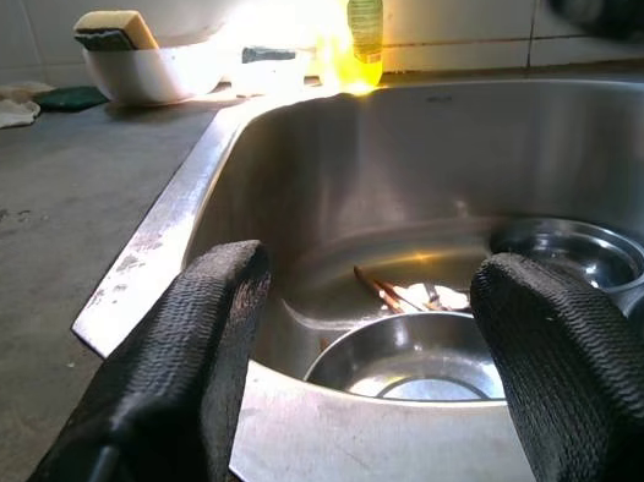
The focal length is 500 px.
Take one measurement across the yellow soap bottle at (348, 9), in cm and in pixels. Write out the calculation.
True span ≈ 7.1 cm
Edges: (319, 10), (383, 9)
Span in the image = sqrt((383 - 319)^2 + (10 - 9)^2) = 64 px
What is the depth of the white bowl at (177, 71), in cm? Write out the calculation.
True span ≈ 13.6 cm
Edges: (93, 79), (228, 67)
Span in the image = sqrt((228 - 93)^2 + (79 - 67)^2) = 136 px
Depth = focal length * true span / span in the image = 500 * 13.6 / 136 = 50.0 cm
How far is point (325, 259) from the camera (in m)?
0.54
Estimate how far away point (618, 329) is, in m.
0.07
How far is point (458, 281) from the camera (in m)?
0.56
